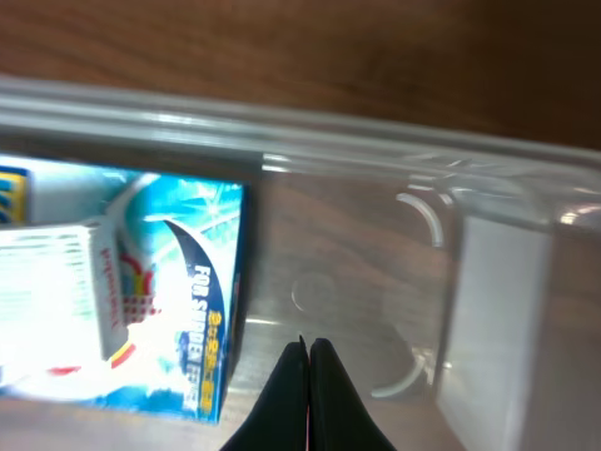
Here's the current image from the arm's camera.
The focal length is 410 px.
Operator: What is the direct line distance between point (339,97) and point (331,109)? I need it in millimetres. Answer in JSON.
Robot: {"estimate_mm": 7}
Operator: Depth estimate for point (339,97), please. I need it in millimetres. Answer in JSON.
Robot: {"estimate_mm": 186}
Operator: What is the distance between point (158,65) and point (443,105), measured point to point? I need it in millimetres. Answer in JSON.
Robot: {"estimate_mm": 132}
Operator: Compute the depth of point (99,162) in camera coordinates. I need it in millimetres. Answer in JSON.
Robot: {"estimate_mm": 189}
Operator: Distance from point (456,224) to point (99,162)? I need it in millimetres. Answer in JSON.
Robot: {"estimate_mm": 171}
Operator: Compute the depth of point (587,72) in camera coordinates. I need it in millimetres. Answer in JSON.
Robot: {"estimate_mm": 187}
